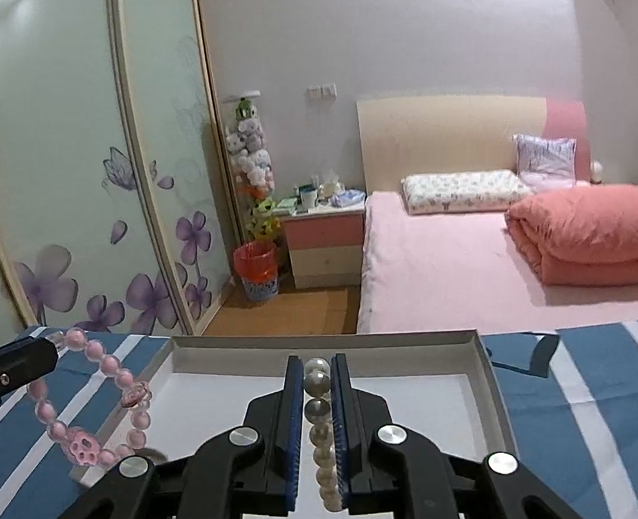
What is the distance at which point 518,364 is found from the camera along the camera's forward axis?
301 mm

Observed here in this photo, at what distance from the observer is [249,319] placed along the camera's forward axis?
1.889m

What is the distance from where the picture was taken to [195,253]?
1.838m

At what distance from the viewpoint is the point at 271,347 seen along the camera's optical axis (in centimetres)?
35.5

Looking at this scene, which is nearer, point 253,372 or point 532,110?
point 253,372

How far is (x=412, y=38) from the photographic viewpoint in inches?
69.57

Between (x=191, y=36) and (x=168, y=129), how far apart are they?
0.734 metres

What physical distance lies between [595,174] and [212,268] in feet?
8.050

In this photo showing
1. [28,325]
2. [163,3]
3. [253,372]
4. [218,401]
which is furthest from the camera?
[163,3]

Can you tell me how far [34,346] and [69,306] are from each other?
1.127 m

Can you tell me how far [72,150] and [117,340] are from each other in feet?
3.241

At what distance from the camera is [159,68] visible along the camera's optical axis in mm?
1516

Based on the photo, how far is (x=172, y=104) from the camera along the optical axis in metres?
1.647

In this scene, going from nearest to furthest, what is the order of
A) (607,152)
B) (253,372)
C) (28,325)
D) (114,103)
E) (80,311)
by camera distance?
(253,372) → (28,325) → (80,311) → (114,103) → (607,152)

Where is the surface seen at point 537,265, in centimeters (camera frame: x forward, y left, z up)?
(104.1, -73.3, -1.2)

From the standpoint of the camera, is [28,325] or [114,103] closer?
[28,325]

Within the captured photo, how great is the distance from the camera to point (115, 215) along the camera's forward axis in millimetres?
1269

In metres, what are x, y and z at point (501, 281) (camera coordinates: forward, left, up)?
(1.038, -0.584, -0.063)

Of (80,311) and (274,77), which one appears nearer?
(80,311)

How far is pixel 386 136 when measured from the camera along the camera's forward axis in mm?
1962

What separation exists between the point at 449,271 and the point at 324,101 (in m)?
1.355

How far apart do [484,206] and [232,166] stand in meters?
1.453

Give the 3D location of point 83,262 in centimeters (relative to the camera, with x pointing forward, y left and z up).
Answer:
(108.5, 84.4, -0.1)
